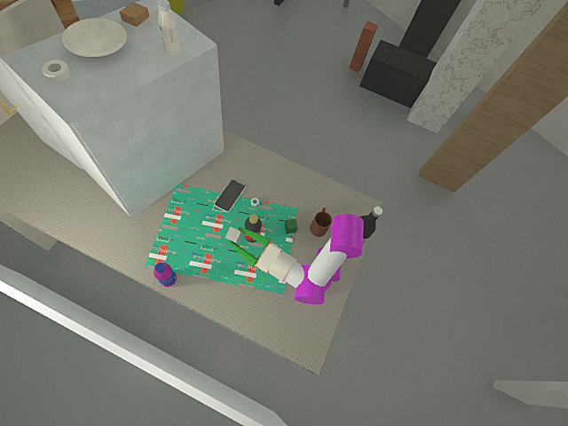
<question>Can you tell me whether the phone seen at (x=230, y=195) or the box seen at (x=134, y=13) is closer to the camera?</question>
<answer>box</answer>
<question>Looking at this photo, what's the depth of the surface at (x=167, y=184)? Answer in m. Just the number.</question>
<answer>1.3</answer>
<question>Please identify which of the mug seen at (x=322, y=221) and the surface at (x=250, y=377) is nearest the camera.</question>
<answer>mug seen at (x=322, y=221)</answer>
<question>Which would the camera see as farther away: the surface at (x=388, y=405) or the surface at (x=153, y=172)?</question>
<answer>surface at (x=388, y=405)</answer>
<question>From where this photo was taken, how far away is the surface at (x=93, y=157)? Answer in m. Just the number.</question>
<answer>0.9</answer>
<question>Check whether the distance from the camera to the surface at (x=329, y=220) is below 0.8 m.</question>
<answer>no</answer>
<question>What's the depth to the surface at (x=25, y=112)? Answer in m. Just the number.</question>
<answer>1.1</answer>
